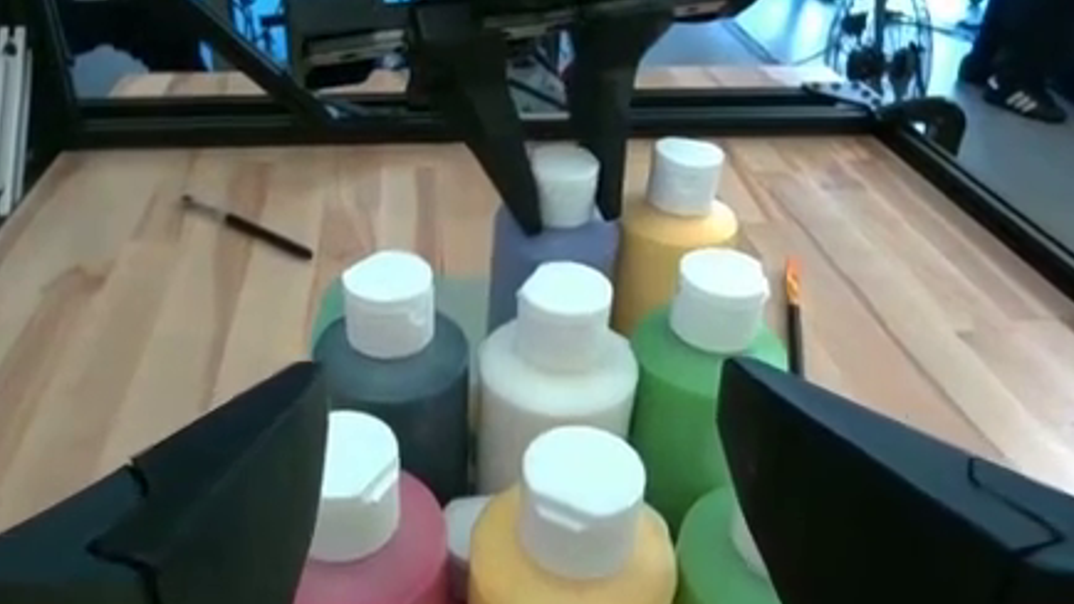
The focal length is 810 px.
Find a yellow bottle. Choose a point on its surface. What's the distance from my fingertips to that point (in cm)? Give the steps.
Where the fingertips would meet: pixel (545, 400), depth ≈ 10.9 cm
Yellow bottle: pixel (580, 582), depth ≈ 17.8 cm
Forward = object depth - fingertip depth = 17.8 - 10.9 = 6.9 cm
Right of the fingertips ≈ 1.5 cm
Down from the fingertips ≈ 5.2 cm
Distance = √(forward² + right² + down²) = √(6.9² + 1.5² + 5.2²) = 8.8 cm
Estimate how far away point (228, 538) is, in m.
0.071
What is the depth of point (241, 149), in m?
0.693
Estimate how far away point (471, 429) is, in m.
0.263
